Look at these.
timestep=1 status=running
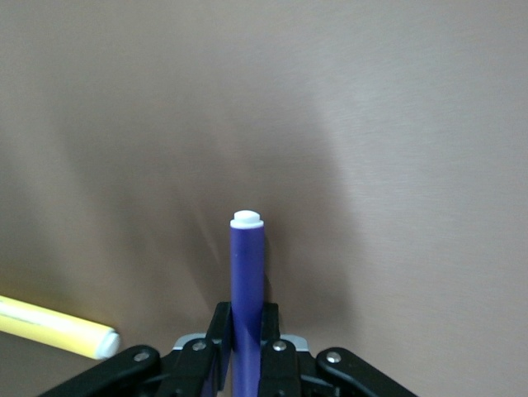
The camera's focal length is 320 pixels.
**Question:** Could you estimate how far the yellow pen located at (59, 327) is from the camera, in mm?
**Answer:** 165 millimeters.

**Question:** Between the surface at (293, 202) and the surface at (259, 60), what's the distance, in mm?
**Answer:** 67 millimeters.

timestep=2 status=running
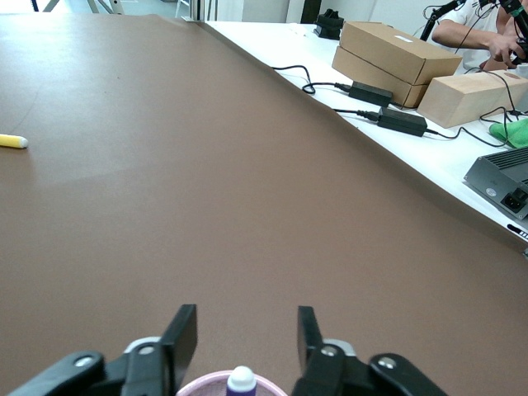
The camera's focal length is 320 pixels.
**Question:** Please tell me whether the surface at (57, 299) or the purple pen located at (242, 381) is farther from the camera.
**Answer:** The surface at (57, 299).

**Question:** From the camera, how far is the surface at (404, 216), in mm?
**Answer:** 484 millimeters.

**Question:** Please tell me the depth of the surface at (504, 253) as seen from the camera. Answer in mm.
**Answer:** 457 millimeters.

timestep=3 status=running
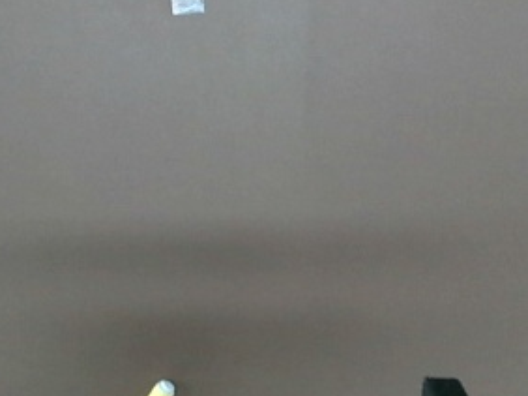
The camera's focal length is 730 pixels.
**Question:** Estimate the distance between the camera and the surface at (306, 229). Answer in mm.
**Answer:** 562 millimeters.

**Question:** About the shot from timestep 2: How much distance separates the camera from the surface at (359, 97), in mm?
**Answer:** 822 millimeters.

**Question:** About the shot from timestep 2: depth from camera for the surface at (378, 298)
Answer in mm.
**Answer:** 364 millimeters.

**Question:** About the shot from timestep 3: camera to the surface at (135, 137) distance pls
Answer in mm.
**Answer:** 546 millimeters.

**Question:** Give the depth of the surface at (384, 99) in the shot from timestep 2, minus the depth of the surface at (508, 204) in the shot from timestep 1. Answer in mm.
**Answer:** 664 millimeters.

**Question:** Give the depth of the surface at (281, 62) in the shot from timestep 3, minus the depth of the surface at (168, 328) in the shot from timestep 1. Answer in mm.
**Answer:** 374 millimeters.

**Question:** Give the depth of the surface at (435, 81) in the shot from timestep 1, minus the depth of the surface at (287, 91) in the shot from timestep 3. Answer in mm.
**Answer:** -406 millimeters.

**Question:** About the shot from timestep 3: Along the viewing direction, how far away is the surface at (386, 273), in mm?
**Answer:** 570 millimeters.

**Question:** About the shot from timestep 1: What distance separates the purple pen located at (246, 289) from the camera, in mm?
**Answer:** 141 millimeters.

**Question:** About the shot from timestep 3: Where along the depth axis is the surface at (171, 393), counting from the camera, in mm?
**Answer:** 569 millimeters.

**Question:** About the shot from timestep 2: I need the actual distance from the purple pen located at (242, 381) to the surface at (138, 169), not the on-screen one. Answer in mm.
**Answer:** 374 millimeters.

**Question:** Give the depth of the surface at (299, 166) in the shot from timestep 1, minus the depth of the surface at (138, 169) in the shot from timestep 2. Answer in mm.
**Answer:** -312 millimeters.

